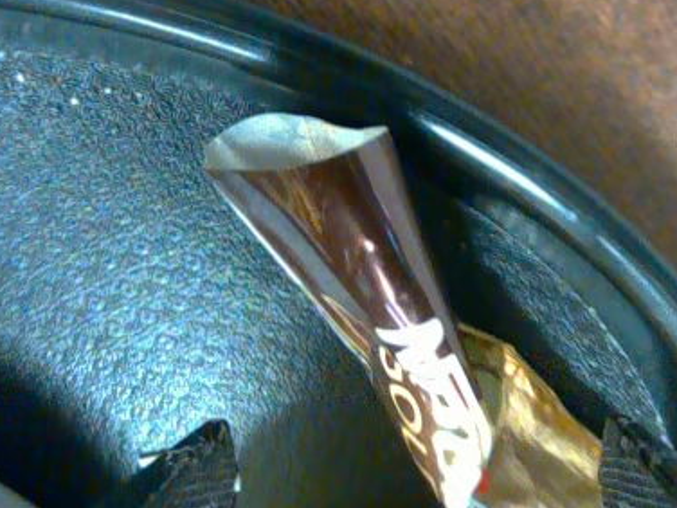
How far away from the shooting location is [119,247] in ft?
0.371

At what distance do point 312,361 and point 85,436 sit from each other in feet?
0.164

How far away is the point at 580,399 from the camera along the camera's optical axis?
0.129 metres

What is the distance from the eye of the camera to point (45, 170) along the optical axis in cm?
10.7

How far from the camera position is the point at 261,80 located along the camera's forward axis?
0.095m

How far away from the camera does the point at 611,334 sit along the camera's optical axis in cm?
12.1

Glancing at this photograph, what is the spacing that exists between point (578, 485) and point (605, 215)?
5.8 cm

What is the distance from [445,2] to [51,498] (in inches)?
5.16

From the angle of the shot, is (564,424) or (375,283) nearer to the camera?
(375,283)

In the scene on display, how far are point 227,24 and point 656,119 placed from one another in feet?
0.269

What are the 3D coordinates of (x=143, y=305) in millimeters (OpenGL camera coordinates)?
(-37, -10, -118)

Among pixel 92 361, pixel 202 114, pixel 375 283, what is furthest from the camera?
pixel 92 361

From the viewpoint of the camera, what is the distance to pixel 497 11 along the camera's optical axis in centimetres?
10.0

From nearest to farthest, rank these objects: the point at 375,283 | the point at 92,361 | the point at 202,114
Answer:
the point at 375,283, the point at 202,114, the point at 92,361

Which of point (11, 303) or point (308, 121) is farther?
point (11, 303)

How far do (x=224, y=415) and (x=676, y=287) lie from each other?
3.73 inches

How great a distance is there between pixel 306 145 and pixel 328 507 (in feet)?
0.320

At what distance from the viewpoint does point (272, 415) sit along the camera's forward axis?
0.130 m

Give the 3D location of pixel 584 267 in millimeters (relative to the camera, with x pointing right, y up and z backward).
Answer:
(48, -3, -109)

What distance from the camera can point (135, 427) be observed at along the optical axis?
0.130m

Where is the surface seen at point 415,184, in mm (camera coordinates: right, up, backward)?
(14, 13, -107)

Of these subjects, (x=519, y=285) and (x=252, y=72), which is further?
(x=519, y=285)

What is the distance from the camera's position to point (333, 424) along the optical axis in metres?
0.132
